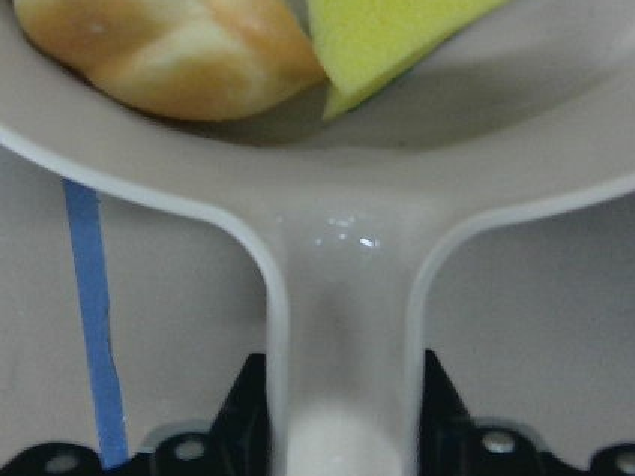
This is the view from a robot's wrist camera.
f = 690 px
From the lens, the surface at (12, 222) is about twenty-one centimetres away.
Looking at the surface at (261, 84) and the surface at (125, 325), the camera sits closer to the surface at (261, 84).
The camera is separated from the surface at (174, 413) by twenty-three centimetres.
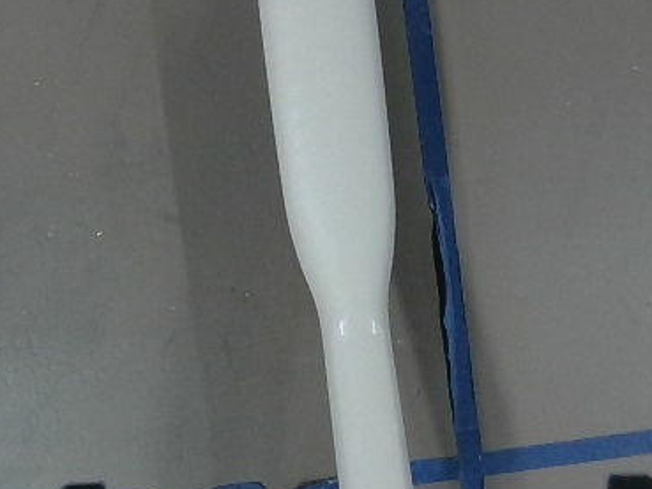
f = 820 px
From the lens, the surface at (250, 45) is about thirty-two centimetres away.
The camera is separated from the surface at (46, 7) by thirty-one centimetres.
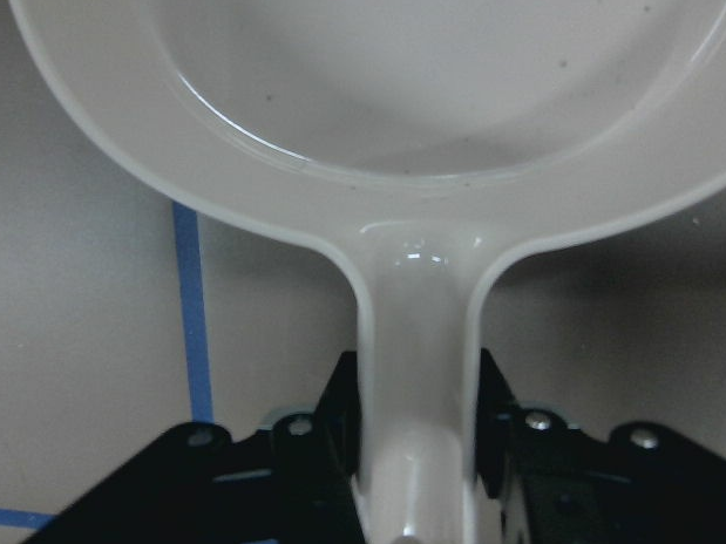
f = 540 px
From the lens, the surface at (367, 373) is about thirteen centimetres away.
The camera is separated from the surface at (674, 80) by sixteen centimetres.
